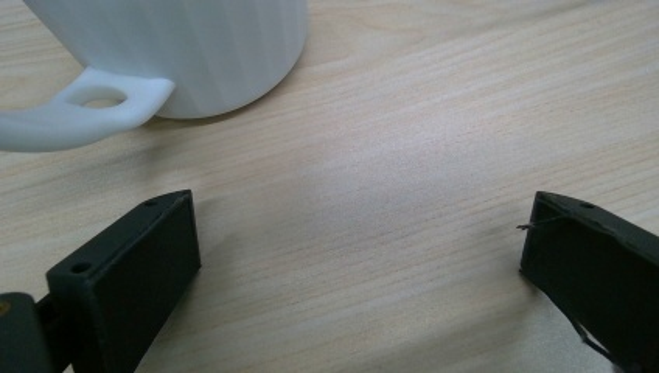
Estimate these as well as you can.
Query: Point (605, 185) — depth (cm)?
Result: 10.8
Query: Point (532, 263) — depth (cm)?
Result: 8.8
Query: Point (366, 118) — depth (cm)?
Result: 12.1
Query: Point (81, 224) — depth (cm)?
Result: 10.5
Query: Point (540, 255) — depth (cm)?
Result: 7.6
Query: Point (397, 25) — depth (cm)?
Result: 14.2
